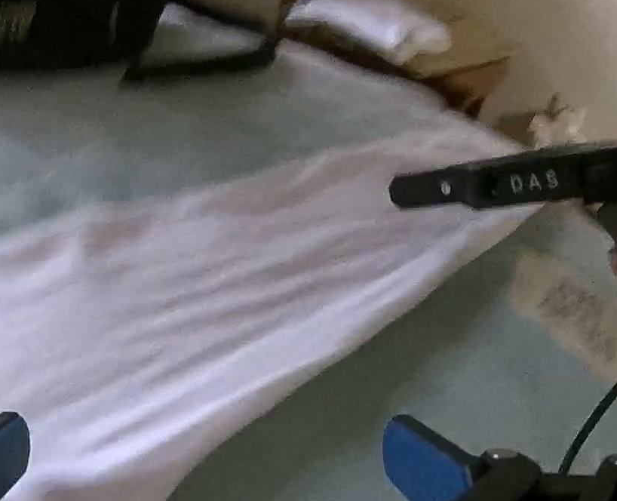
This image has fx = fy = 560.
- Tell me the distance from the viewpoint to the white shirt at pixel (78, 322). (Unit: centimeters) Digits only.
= 19.5
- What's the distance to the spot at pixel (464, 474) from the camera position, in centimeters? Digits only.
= 10.2
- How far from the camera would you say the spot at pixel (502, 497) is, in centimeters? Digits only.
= 8.3
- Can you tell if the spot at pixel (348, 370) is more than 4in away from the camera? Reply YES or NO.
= YES.
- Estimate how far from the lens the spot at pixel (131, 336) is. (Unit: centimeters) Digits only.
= 19.9
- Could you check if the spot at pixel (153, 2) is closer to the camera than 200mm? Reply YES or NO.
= NO.
